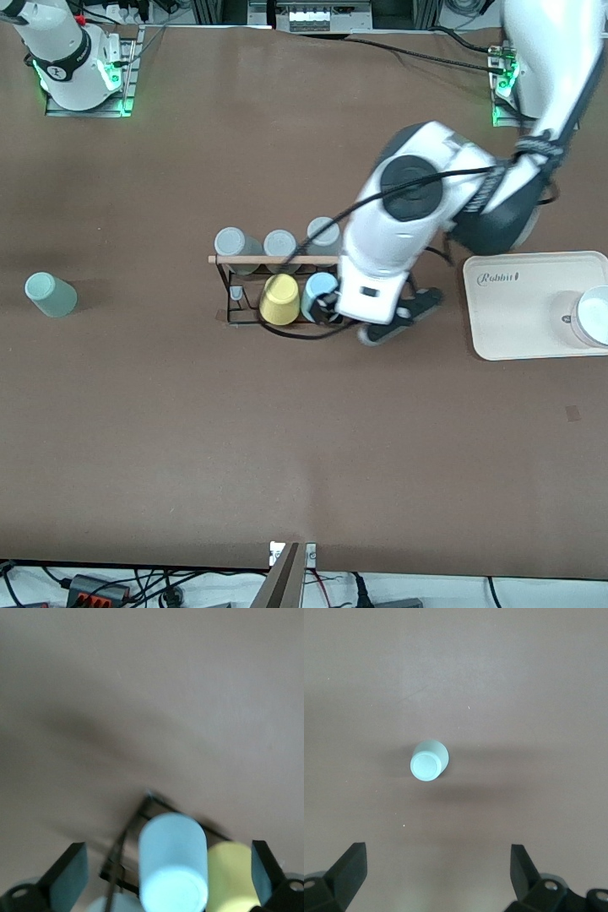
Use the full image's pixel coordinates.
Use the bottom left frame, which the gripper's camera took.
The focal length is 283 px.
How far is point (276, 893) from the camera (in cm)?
10.2
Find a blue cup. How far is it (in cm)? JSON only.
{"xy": [172, 860], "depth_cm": 24.5}
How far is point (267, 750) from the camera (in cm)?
39.5
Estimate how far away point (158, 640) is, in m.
0.352
